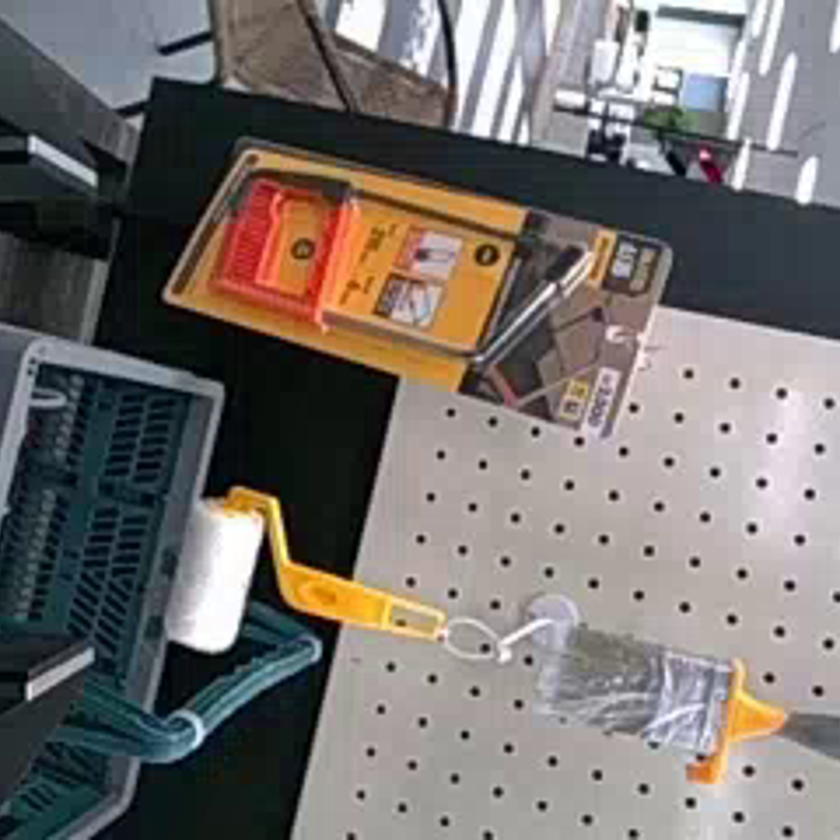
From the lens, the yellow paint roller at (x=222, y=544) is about 430 mm away.
